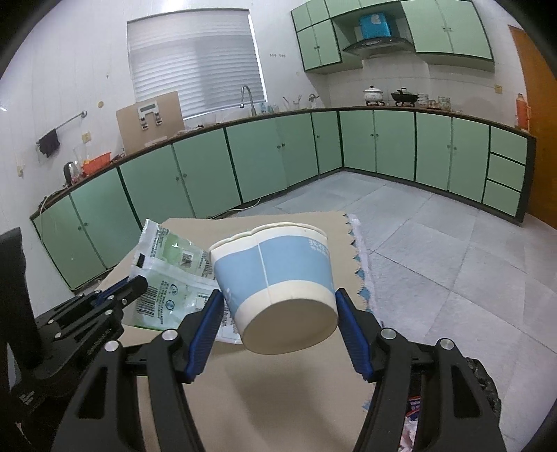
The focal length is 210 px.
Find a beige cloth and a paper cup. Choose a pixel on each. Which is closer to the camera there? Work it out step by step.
Beige cloth: at (298, 401), depth ≈ 16.2 cm
Paper cup: at (273, 273), depth ≈ 9.7 cm
Comparison: 9.7 < 16.2
Closer to the camera: paper cup
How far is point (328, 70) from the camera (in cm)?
218.8
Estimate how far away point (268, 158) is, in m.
1.850
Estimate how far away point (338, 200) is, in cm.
178.6
